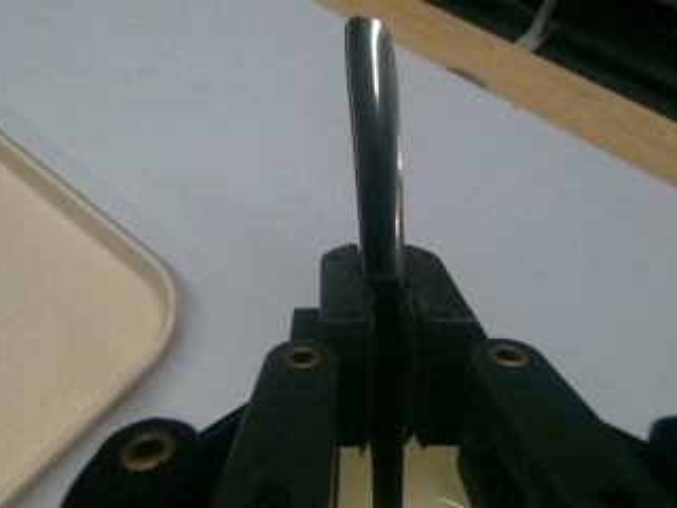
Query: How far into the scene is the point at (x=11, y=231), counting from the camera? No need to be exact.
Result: Approx. 21 centimetres
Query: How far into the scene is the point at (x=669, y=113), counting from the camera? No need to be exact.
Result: Approx. 140 centimetres
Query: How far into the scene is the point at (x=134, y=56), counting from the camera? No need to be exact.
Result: Approx. 29 centimetres
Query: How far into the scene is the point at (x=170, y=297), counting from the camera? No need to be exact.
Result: Approx. 19 centimetres
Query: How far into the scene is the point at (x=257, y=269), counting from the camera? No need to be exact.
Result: Approx. 22 centimetres
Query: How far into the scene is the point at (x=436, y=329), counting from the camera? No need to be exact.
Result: Approx. 8 centimetres
